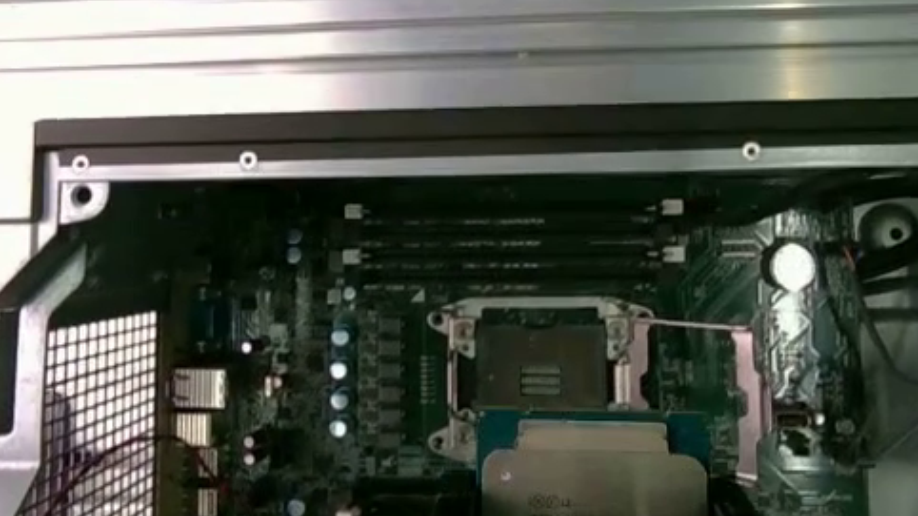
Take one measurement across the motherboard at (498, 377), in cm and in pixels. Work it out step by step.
Actual size ~ 30.5 cm
Edges: (170, 377), (859, 377)
Size in pixels = 859 - 170 = 689 px
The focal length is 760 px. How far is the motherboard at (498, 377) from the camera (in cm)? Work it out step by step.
Depth = focal length * actual size / size in pixels = 760 * 30.5 / 689 = 33.6 cm
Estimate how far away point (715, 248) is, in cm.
34.3
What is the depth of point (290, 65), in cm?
38.8
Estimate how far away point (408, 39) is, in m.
0.386
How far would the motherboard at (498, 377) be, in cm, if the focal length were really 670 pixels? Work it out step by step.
Depth = focal length * actual size / size in pixels = 670 * 30.5 / 689 = 29.7 cm
